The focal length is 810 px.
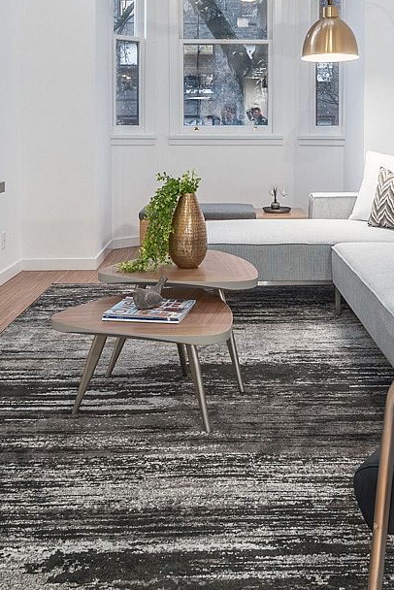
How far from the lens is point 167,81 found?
21.8ft

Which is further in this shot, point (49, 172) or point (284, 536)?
point (49, 172)

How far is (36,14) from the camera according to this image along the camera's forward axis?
542cm

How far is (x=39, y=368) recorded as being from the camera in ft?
11.3

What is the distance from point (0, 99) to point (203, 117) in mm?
2204

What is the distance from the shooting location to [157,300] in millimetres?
2925

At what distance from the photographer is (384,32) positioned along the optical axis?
540 cm

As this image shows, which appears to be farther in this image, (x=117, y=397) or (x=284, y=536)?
(x=117, y=397)

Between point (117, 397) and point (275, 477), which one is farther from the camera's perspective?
point (117, 397)

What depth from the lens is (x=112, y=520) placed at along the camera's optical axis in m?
2.18

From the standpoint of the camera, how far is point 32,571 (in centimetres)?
196

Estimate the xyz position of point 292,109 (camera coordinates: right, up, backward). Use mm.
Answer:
(807, 1566, -6617)

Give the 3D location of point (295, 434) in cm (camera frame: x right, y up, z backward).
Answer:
(32, -43, -270)

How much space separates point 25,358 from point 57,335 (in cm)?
39

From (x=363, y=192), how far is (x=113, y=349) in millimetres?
2043

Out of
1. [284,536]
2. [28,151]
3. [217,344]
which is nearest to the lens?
[284,536]

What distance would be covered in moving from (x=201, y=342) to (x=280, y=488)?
50 centimetres

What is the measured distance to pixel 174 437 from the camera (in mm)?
2701

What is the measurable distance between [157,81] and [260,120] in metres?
0.94

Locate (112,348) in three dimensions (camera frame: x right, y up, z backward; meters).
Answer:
(-0.37, -0.22, -3.72)

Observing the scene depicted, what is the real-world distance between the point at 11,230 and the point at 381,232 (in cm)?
243

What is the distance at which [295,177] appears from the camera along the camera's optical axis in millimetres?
6754

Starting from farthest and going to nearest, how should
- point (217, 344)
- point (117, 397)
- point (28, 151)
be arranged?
point (28, 151), point (217, 344), point (117, 397)
